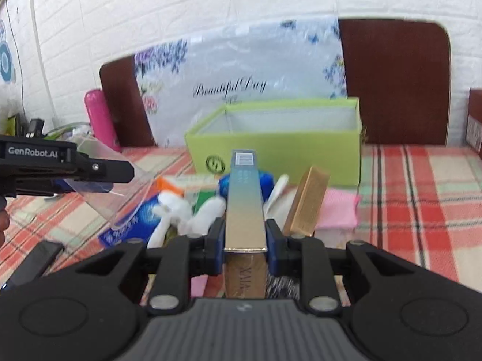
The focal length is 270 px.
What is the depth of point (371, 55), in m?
0.423
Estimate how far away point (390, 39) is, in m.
0.397
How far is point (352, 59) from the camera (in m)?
0.440
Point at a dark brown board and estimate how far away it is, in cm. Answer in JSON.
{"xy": [395, 79], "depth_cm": 42.3}
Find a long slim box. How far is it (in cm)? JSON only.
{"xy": [245, 203], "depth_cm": 13.5}
